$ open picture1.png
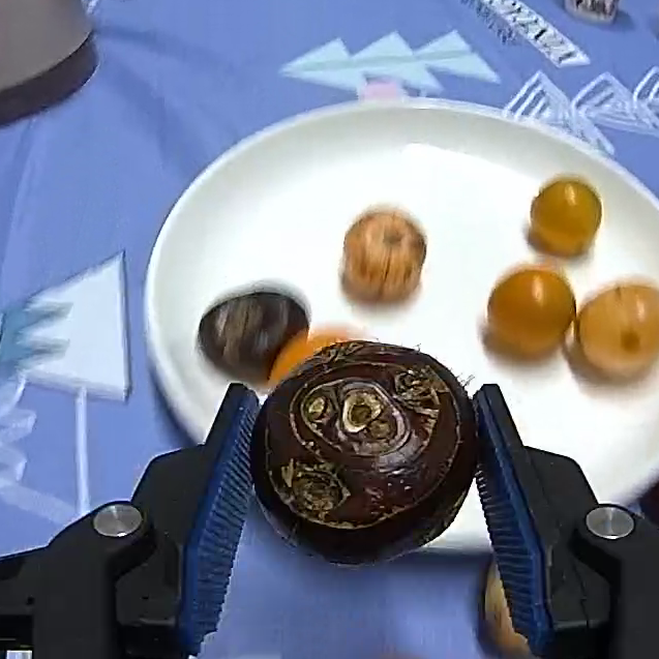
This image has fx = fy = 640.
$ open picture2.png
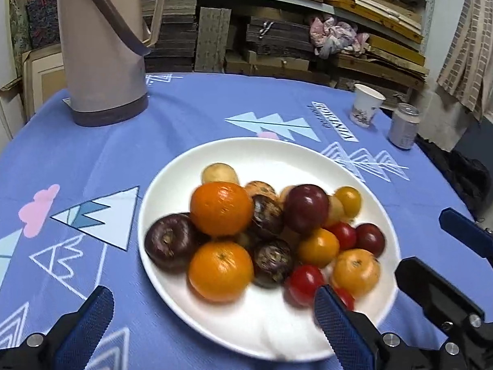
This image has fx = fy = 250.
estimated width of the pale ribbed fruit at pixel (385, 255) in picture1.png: 3.7 cm
